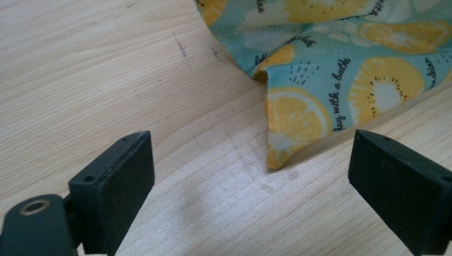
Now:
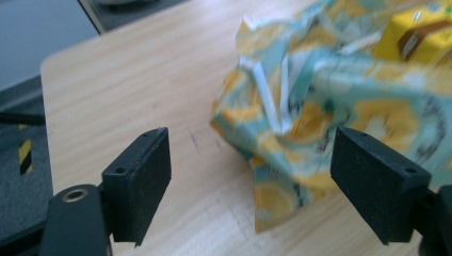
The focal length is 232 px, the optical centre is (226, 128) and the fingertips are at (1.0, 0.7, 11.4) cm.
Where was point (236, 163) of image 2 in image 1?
[241, 77]
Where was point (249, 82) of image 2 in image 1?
out of view
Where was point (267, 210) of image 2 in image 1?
[286, 135]
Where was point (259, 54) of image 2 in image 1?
out of view
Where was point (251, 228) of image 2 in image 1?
[259, 164]
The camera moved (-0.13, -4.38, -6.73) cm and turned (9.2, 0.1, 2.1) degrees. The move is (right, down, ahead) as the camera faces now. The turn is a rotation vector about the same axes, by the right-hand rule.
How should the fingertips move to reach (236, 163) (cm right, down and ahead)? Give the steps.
In image 1: (241, 77)
Lens distortion: small
Without the rotation = (241, 77) rotated by (-9.2, -0.1, -2.1) degrees = (239, 115)
Parallax in y = 115 - 163 = -48 px
Pixels from centre = 115 - 128 = -13 px
Depth = (focal length × move down - pixels from centre × move ahead) / parallax = (232 × (-4.38) - (-13) × (-6.73)) / (-48) = (-1016.16 - 87.49) / (-48) = -1103.65 / (-48) = 23.0 cm
Right of the camera = (x - centre x) × depth / focal length = (236 - 226) × 23.0 / 232 = 1.0 cm
Down from the camera = (y - centre y) × depth / focal length = (163 - 128) × 23.0 / 232 = 3.5 cm
From the fingertips = (right, down, depth) - fingertips = (1.0, 3.5, 23.0) - (1.0, 0.7, 11.4) = (0.0, 2.8, 11.6) cm
Between the fingers? no
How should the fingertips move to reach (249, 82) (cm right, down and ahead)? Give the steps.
In image 1: out of view, so can't triangulate
Depth ≈ 16.7 cm
Right of the camera = (x - centre x) × depth / focal length = (249 - 226) × 16.7 / 232 = 1.7 cm
Down from the camera = (y - centre y) × depth / focal length = (82 - 128) × 16.7 / 232 = -3.3 cm
From the fingertips = (right, down, depth) - fingertips = (1.7, -3.3, 16.7) - (1.0, 0.7, 11.4) = (0.7, -4.0, 5.3) cm
Between the fingers? no
